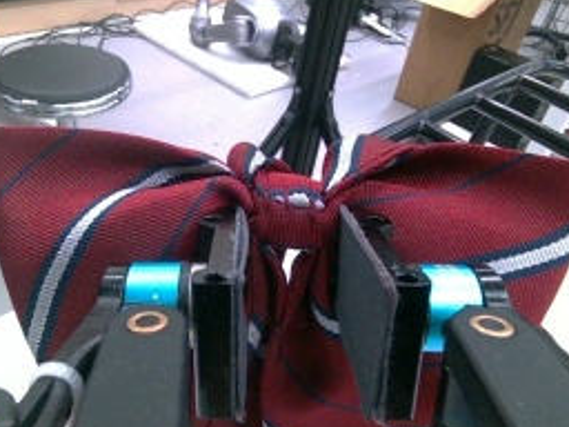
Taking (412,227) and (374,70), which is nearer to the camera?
(412,227)

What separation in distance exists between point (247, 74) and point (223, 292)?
211.3 centimetres

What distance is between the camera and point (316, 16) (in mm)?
1226

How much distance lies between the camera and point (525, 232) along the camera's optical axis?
0.102 meters

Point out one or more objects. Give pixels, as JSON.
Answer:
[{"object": "burgundy bow tie", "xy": [105, 203]}]

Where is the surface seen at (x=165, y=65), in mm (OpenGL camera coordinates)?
(-531, 659, -2117)

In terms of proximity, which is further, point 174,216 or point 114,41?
point 114,41

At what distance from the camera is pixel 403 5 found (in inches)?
122.13

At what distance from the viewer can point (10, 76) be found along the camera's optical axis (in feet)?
3.193

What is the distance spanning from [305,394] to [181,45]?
7.713 ft

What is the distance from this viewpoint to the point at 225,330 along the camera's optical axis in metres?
0.075

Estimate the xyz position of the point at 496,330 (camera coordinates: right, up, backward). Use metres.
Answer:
(0.029, -0.016, -0.069)

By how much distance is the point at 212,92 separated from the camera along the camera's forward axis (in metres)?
1.981

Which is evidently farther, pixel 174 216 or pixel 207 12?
pixel 207 12

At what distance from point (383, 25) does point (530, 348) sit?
3.151m

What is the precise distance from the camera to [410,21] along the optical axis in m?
3.090

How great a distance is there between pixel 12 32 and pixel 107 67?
1437 mm

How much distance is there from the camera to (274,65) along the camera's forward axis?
219.6 centimetres
